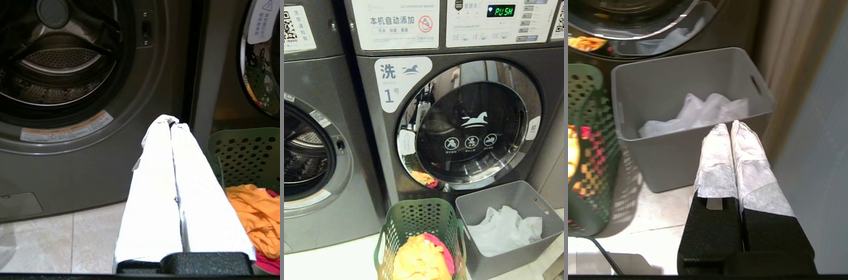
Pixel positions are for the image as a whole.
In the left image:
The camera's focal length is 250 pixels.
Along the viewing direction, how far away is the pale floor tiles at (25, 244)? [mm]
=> Approx. 793 mm
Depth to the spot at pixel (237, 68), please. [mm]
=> Approx. 605 mm
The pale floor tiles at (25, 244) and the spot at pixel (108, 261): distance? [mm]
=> Approx. 270 mm
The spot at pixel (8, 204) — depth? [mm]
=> Approx. 778 mm
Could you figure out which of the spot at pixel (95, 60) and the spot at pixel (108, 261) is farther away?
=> The spot at pixel (95, 60)
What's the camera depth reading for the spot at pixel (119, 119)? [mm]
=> Approx. 684 mm
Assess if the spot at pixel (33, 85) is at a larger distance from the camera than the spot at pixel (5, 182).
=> Yes
